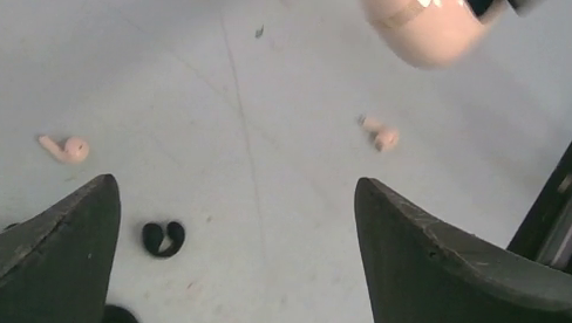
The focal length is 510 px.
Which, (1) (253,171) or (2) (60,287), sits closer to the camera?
(2) (60,287)

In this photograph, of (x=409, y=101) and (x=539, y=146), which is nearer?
(x=409, y=101)

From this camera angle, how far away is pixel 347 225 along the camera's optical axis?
357 millimetres

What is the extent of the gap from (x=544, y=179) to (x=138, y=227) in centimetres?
33.6

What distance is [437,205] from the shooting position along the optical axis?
392 mm

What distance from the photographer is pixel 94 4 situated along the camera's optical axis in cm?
35.8

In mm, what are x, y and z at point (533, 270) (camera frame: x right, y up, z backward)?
(42, -18, -90)

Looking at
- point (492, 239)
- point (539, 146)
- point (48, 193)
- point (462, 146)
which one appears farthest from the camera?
point (539, 146)

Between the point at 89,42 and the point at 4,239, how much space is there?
0.920 feet

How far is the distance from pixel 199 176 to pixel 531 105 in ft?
1.05

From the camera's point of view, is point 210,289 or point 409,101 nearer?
point 210,289

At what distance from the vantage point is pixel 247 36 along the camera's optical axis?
394mm

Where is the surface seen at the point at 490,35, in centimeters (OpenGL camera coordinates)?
(19.5, 12.2, -49.5)

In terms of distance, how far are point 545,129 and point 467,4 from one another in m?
0.36

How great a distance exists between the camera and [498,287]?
7.9cm

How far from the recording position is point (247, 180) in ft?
1.13

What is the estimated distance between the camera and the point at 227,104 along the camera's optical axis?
0.36 meters

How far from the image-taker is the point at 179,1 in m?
0.39

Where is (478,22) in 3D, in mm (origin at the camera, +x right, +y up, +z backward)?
(58, 42, -155)

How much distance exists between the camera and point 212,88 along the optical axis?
364 mm

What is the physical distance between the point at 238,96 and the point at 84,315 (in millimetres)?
258

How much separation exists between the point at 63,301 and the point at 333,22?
36.7 centimetres

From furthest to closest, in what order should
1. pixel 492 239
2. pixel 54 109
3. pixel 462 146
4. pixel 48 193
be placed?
pixel 462 146, pixel 492 239, pixel 54 109, pixel 48 193
